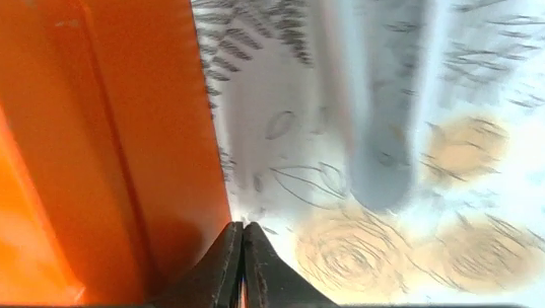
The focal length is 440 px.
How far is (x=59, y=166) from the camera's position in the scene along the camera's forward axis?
89 mm

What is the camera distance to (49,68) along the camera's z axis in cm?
8.8

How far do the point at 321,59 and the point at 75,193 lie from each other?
7.8 centimetres

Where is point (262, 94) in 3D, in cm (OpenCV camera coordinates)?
(-0.4, -1.9, 14.1)

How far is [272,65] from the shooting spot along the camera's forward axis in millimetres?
136

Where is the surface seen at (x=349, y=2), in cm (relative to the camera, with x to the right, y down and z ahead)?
(2.1, -4.1, 12.2)

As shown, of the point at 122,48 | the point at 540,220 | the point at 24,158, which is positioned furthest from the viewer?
the point at 540,220

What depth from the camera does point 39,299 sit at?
0.10 meters

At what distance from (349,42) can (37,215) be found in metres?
0.09

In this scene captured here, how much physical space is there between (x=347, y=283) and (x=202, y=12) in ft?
0.35

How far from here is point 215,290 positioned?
8.5cm

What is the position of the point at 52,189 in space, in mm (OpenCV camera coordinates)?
(-46, 7, 87)

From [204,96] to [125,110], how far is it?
0.04 meters

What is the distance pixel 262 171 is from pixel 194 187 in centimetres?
2.6

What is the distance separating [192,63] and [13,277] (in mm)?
78

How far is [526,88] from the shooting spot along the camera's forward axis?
120 millimetres

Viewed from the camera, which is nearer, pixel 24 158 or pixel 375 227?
pixel 24 158

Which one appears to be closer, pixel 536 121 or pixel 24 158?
pixel 24 158

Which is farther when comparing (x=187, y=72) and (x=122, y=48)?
(x=187, y=72)

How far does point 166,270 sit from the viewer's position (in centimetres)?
12.3

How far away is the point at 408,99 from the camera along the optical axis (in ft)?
0.42

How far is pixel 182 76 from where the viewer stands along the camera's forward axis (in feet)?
0.43

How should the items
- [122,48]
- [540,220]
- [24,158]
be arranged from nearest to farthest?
[24,158] < [122,48] < [540,220]
